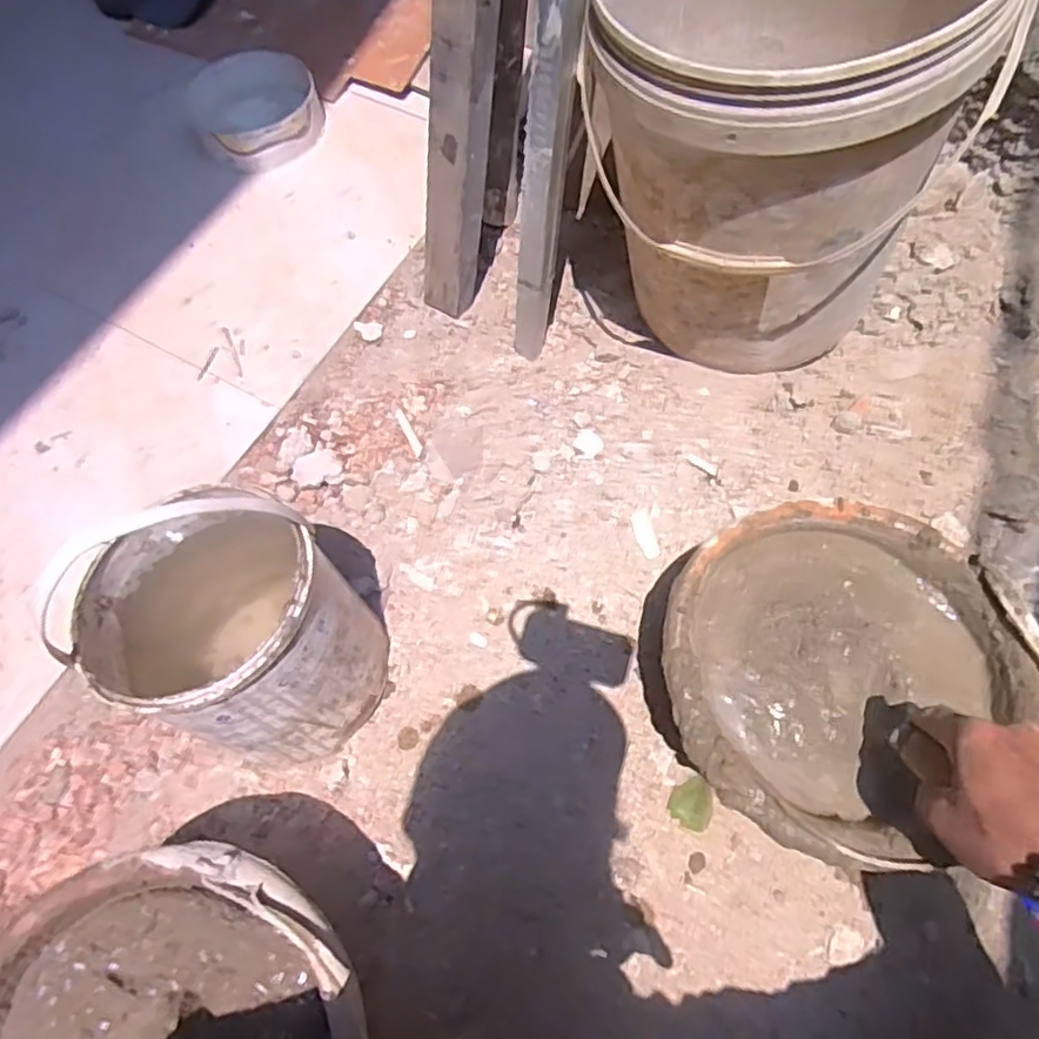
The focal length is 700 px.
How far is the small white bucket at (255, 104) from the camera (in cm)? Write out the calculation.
Opposite edges: (188, 111), (324, 111)
Actual size ≈ 19.3 cm
Size in the image = 324 − 188 = 136 px
Distance = focal length × actual size / size in the image = 700 × 19.3 / 136 = 99.3 cm
